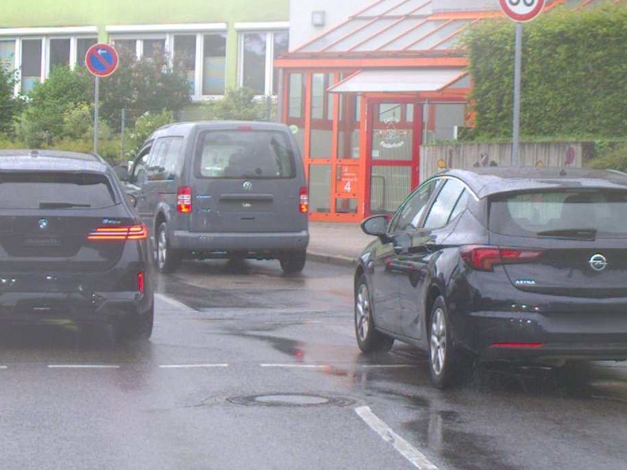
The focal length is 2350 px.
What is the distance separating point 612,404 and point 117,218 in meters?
4.56

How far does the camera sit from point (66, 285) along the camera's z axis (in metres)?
17.1

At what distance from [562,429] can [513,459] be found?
35cm

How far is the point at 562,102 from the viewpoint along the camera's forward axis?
3292 centimetres

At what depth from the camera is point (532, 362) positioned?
1441 cm

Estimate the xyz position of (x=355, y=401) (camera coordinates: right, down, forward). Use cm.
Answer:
(26, 101, 1429)

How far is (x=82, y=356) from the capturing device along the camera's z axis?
1725 centimetres

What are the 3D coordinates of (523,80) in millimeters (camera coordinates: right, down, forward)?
(3033, -2220, 34053)

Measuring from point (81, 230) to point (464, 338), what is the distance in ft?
11.4

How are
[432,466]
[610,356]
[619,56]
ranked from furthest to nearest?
[619,56] → [610,356] → [432,466]

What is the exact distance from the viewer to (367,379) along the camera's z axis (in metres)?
15.7

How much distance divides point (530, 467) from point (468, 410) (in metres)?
0.51

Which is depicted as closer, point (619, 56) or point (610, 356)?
point (610, 356)

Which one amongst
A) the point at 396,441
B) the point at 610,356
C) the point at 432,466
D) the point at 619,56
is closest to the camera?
the point at 432,466

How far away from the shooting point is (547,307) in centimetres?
1439

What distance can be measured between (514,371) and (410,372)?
2.66 m

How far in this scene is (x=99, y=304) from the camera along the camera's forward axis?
17300mm

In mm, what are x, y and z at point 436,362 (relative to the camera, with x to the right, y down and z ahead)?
(748, 769, 14346)

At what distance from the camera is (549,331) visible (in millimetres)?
14408

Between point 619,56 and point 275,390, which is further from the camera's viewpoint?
point 619,56

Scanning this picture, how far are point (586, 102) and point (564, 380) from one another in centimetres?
1836

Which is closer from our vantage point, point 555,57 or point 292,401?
point 292,401

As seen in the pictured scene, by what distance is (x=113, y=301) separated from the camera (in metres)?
17.3
